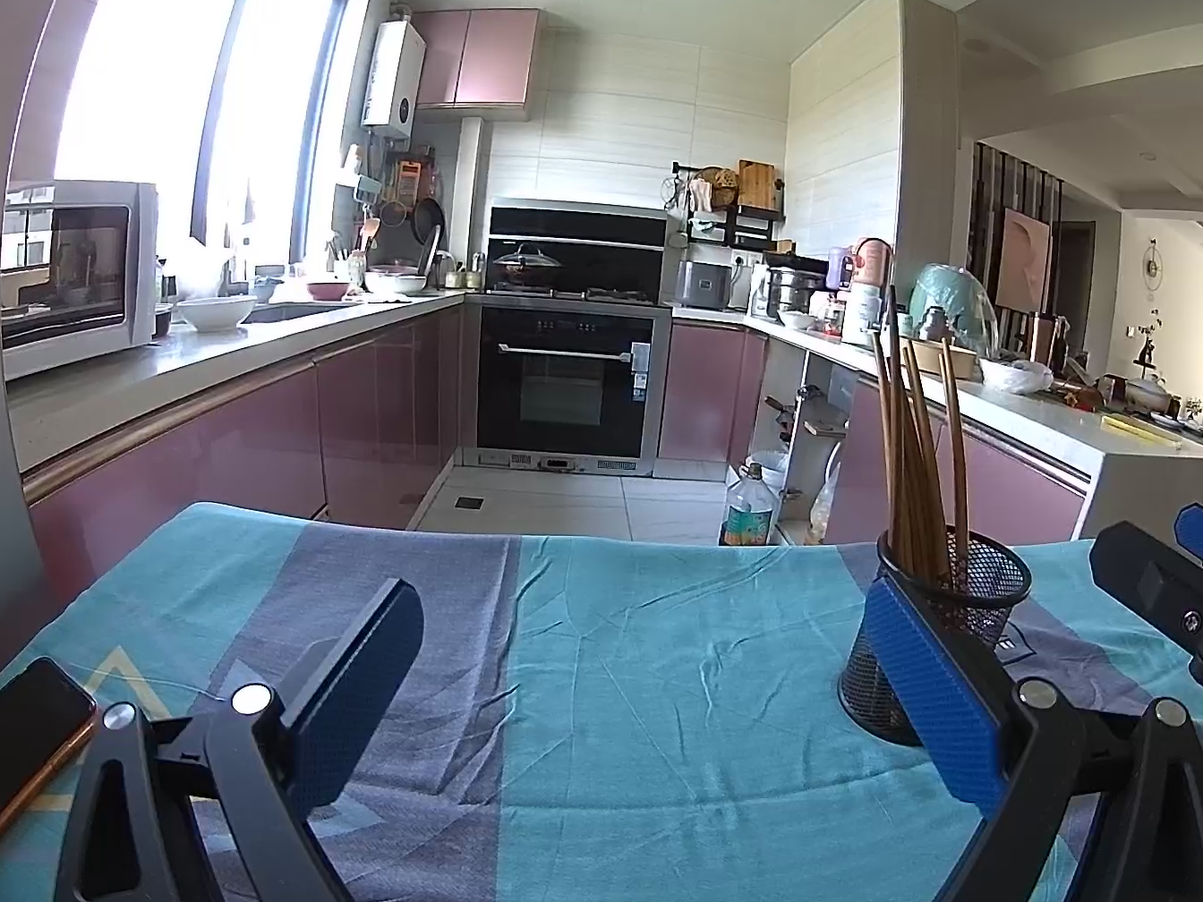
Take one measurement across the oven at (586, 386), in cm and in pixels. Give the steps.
Actual size ≈ 81.0 cm
Endpoints: (478, 378), (662, 393)
Size in the image = √((662 − 478)² + (393 − 378)²) = 185 px
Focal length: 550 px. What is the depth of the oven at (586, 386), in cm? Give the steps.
Distance = focal length × actual size ÷ size in the image = 550 × 81.0 ÷ 185 = 240.8 cm
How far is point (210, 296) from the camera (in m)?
1.07
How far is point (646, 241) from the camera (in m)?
2.65
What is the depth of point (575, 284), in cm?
257.9
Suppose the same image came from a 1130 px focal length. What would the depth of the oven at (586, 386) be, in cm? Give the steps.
Distance = focal length × actual size ÷ size in the image = 1130 × 81.0 ÷ 185 = 494.8 cm
